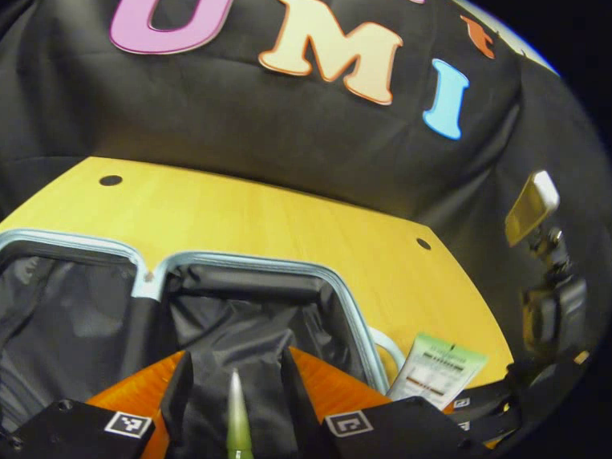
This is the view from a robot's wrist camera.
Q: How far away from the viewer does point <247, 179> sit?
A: 0.665 metres.
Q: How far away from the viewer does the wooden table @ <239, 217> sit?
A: 0.500 metres.
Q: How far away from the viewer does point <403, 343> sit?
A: 0.374 metres.
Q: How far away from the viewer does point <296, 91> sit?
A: 0.521 metres.
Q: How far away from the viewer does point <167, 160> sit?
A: 0.570 metres.
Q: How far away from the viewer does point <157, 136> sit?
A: 0.519 metres.
